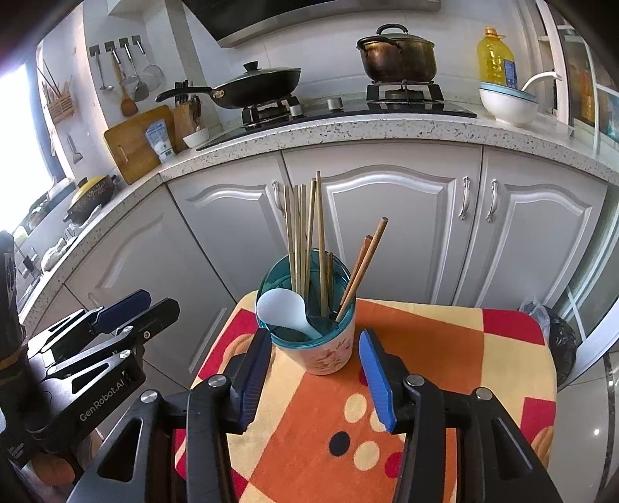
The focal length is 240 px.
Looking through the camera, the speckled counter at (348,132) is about 39.9 cm away.
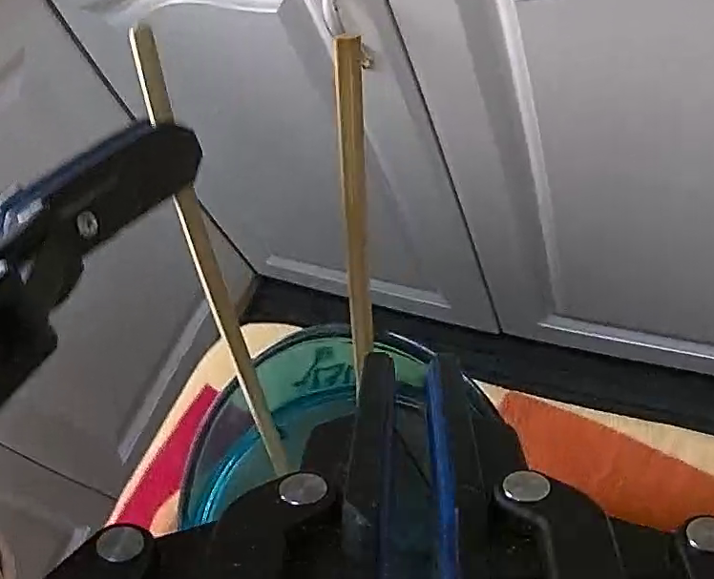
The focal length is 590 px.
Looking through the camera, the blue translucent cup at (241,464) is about 20.4 cm away.
